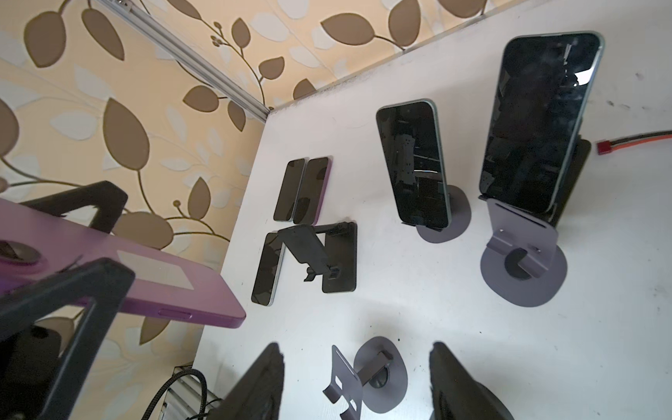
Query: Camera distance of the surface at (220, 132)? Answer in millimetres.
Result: I'd say 783 mm.
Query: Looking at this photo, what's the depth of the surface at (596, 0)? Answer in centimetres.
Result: The surface at (596, 0) sits about 33.2 cm away.
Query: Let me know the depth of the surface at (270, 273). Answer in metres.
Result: Its depth is about 0.574 m.
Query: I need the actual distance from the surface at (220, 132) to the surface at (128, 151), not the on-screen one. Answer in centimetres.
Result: I get 22.5 cm.
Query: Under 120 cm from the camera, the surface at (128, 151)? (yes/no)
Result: Yes
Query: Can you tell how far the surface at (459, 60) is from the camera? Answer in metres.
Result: The surface at (459, 60) sits about 0.446 m away.
